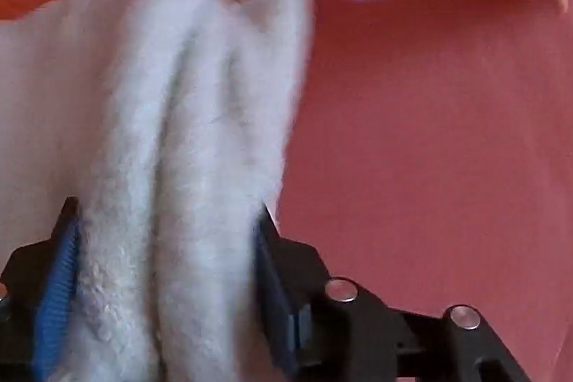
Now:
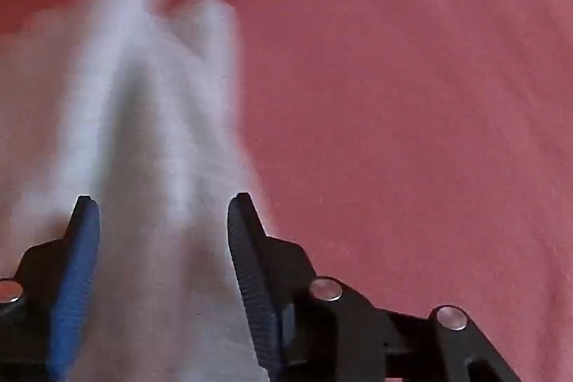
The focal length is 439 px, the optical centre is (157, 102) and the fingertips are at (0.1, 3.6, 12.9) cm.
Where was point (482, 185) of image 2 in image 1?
[517, 242]
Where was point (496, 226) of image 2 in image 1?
[524, 274]
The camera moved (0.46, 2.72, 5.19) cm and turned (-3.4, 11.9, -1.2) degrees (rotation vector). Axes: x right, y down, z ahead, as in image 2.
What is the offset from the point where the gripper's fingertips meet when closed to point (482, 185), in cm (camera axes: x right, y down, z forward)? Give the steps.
In image 1: (517, 242)
Lens distortion: too large to triangulate
Depth ≈ 15.4 cm
Right of the camera ≈ 14.5 cm
Down from the camera ≈ 3.7 cm
From the fingertips = (right, down, depth) - fingertips = (14.5, 3.7, 15.4) - (0.1, 3.6, 12.9) = (14.4, 0.1, 2.5) cm
Between the fingers? no
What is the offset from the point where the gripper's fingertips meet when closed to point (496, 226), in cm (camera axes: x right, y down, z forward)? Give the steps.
In image 1: (524, 274)
Lens distortion: too large to triangulate
Depth ≈ 14.2 cm
Right of the camera ≈ 14.7 cm
Down from the camera ≈ 5.4 cm
From the fingertips = (right, down, depth) - fingertips = (14.7, 5.4, 14.2) - (0.1, 3.6, 12.9) = (14.6, 1.8, 1.3) cm
Between the fingers? no
